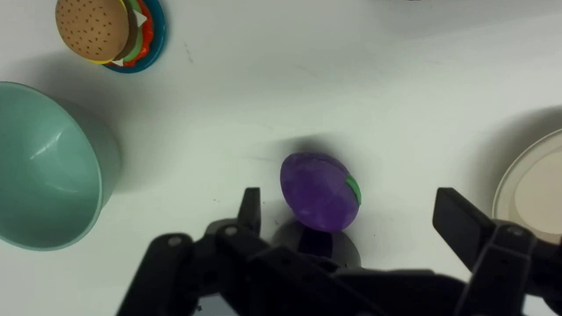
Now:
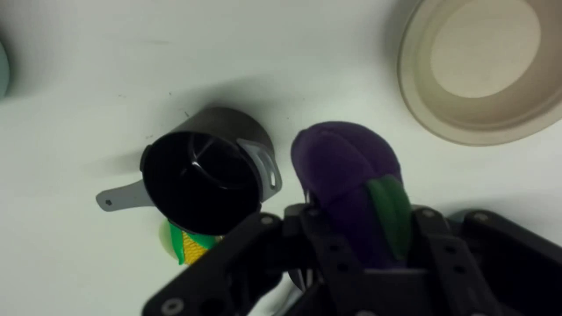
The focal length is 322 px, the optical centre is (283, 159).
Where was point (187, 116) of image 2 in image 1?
[276, 224]
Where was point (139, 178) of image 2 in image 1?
hidden
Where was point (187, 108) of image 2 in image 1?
[278, 217]
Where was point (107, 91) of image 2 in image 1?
[203, 194]
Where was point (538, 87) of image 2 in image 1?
out of view
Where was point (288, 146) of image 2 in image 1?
[370, 259]
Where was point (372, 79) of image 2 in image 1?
hidden
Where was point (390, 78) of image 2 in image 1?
hidden
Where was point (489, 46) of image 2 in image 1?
out of view
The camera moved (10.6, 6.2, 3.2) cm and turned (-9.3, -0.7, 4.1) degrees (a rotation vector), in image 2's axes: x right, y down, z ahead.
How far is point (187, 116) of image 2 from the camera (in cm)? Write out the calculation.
In image 1: (276, 224)
Lens distortion: small
With the camera's turn undone = (276, 224) rotated by (9.3, 0.7, -4.1) degrees = (283, 171)
Parallax in x = 283 − 187 = 96 px
Pixels from centre = 283 − 283 = 0 px
Depth = (focal length × move right − pixels from centre × move ahead) ÷ parallax = (322 × 10.6 − 0 × 3.2) ÷ 96 = (3413.2 − 0) ÷ 96 = 3413.2 ÷ 96 = 35.6 cm
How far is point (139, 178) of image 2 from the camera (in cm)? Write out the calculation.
In image 1: hidden, so can't triangulate
Estimated depth ≈ 41.0 cm
